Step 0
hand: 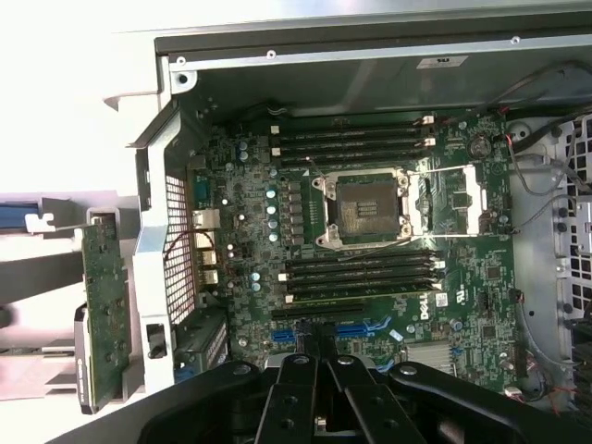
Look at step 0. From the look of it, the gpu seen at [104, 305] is 307 mm from the camera.
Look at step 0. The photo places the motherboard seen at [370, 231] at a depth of 350 mm.
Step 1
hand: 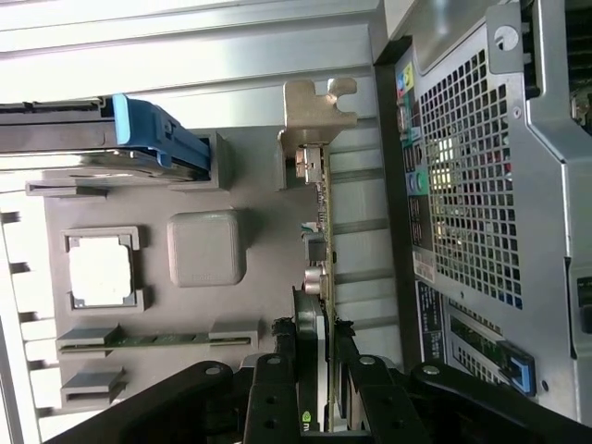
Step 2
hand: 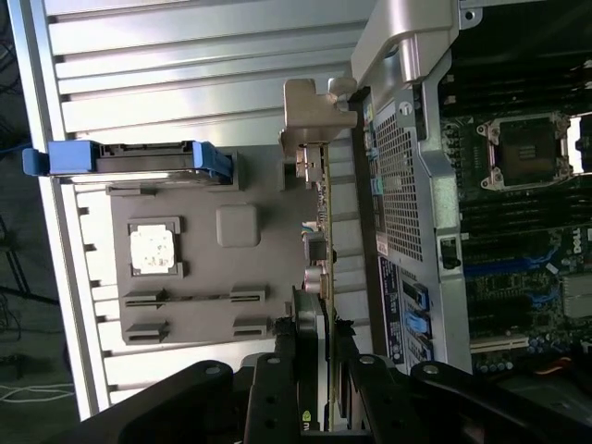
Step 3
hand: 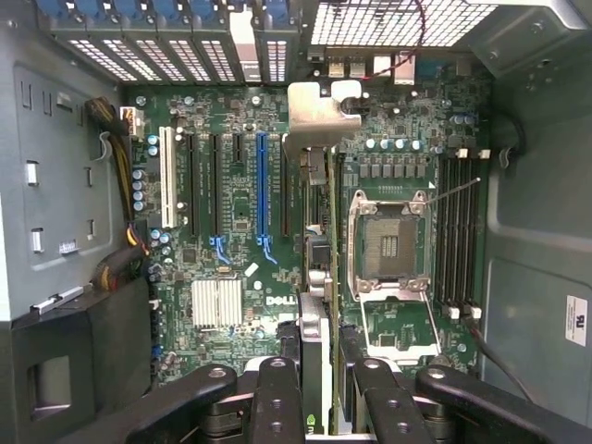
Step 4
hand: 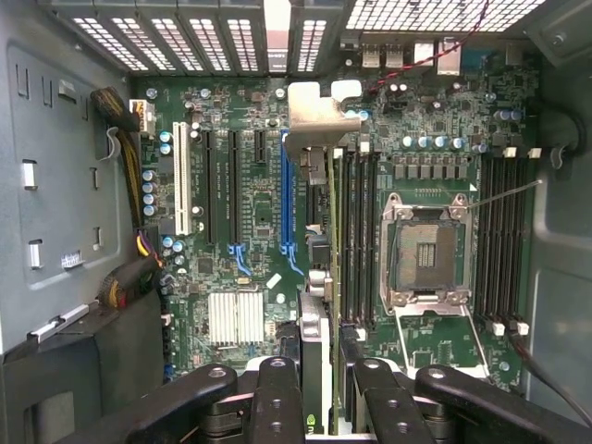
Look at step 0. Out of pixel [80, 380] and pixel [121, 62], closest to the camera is pixel [121, 62].
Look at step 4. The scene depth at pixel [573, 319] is 264 mm.
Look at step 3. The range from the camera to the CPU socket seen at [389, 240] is 333 mm.
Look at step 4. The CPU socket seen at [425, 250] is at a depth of 300 mm.
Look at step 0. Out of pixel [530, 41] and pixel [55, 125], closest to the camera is pixel [530, 41].
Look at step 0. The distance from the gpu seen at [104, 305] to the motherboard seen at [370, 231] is 246 mm.
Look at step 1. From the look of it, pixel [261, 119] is 279 mm from the camera.
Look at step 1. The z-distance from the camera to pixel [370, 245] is 288 mm.
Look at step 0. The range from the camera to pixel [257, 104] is 303 mm.
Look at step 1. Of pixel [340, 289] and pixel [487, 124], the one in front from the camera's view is pixel [487, 124].
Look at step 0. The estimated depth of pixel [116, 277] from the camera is 328 mm.
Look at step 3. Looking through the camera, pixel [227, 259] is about 328 mm away.
